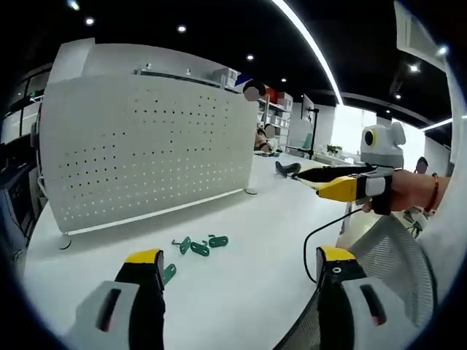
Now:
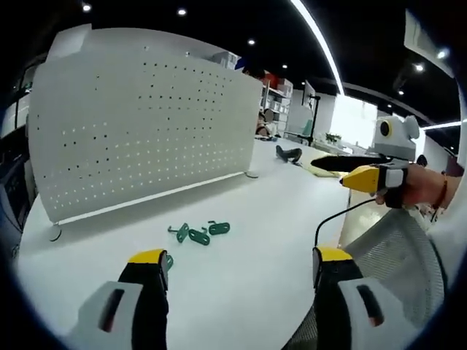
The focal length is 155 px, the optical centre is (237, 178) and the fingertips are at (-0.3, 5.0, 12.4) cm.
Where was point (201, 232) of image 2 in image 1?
[201, 245]
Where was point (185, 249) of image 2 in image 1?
[187, 260]
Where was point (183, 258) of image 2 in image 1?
[185, 268]
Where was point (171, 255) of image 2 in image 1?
[174, 264]
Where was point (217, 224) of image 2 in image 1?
[216, 237]
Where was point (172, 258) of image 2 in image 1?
[175, 267]
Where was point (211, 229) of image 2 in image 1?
[210, 242]
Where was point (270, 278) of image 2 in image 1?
[265, 286]
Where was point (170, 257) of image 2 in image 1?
[173, 265]
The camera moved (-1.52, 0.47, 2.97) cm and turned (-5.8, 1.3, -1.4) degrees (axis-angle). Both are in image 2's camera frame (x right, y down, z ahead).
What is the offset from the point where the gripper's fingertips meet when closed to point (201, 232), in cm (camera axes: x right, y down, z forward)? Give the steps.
Match in image 1: (201, 245)
Lens distortion: small
With the camera's turn undone = (201, 245) rotated by (5.8, -1.3, 1.4) degrees = (197, 227)
Disparity in y = 227 - 232 = -5 px, too small to triangulate
Estimated depth ~ 26.2 cm
Right of the camera ~ -6.6 cm
Down from the camera ~ 9.9 cm
From the fingertips = (right, down, depth) - fingertips = (-6.6, 9.9, 26.2) - (-0.3, 5.0, 12.4) = (-6.3, 4.9, 13.8) cm
Would closing now pinch that exact spot? no
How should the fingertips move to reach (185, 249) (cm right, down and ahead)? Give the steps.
Match in image 1: (187, 260)
Lens distortion: too large to triangulate
Estimated depth ~ 24.6 cm
Right of the camera ~ -9.3 cm
Down from the camera ~ 12.7 cm
From the fingertips = (right, down, depth) - fingertips = (-9.3, 12.7, 24.6) - (-0.3, 5.0, 12.4) = (-9.0, 7.7, 12.2) cm
Would closing now pinch that exact spot? no
